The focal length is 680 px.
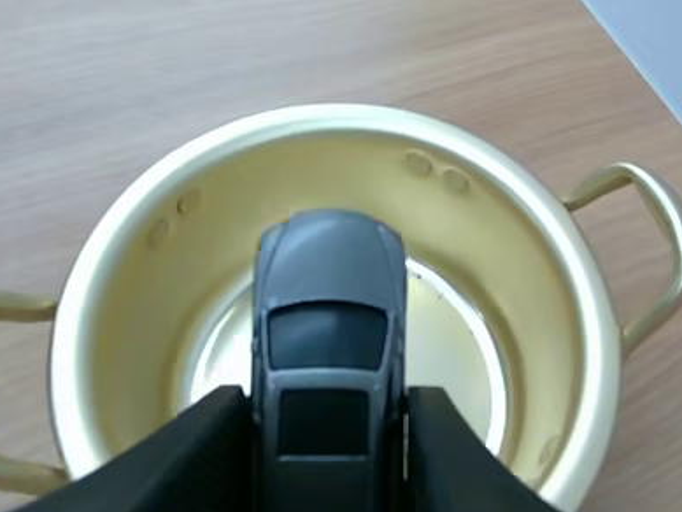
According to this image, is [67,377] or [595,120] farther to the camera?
[595,120]

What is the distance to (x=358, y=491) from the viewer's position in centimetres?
10.4

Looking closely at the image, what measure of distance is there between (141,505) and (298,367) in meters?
0.04

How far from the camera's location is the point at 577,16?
35.3 centimetres

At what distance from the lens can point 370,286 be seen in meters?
0.11

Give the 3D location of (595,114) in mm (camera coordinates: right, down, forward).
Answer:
(125, -69, 321)

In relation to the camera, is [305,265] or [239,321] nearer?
[305,265]

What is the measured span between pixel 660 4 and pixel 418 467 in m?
0.31

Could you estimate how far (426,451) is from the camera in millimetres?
88

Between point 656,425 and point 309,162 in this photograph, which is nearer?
point 309,162

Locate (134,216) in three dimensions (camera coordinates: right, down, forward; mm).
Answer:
(-60, -12, 206)

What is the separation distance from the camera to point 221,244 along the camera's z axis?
0.766 feet

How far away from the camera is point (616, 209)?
29.4 centimetres

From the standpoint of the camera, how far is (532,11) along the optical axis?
0.36 metres

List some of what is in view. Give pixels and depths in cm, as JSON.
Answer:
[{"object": "dark grey toy car", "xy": [328, 311], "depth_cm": 10.9}]

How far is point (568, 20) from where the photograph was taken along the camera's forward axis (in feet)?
1.16

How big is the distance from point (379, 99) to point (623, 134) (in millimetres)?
119

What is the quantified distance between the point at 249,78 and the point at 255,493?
25.7 centimetres
